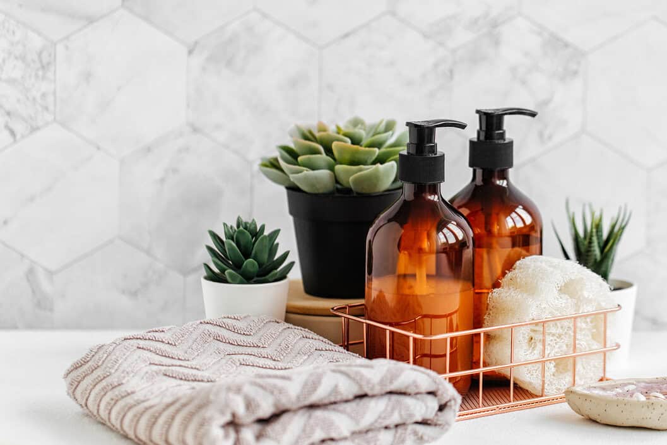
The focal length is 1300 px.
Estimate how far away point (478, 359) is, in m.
0.932
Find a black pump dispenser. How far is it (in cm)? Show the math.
Pixel: (424, 153)
Edge pixels: (413, 183), (436, 118)
Size in pixels = √((436 − 413)² + (183 − 118)²) = 69 px
Physical size ≈ 4.6 cm
Distance from the camera = focal length × physical size / size in pixels = 1300 × 4.6 / 69 = 86.7 cm
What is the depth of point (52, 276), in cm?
113.8
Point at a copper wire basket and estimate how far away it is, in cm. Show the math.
Pixel: (479, 389)
Edge pixels: (342, 341), (605, 377)
Size in pixels = √((605 − 342)² + (377 − 341)²) = 265 px
Physical size ≈ 18.6 cm
Distance from the camera = focal length × physical size / size in pixels = 1300 × 18.6 / 265 = 91.2 cm
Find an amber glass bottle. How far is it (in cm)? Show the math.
Pixel: (421, 264)
Edge pixels: (418, 122), (425, 366)
Size in pixels = √((425 − 418)² + (366 − 122)²) = 244 px
Physical size ≈ 16.7 cm
Distance from the camera = focal length × physical size / size in pixels = 1300 × 16.7 / 244 = 89.0 cm
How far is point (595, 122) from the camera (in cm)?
115.2
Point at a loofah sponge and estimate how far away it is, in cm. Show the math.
Pixel: (541, 302)
Edge pixels: (539, 393), (553, 258)
Size in pixels = √((553 − 539)² + (393 − 258)²) = 136 px
Physical size ≈ 9.6 cm
Distance from the camera = focal length × physical size / size in pixels = 1300 × 9.6 / 136 = 91.8 cm
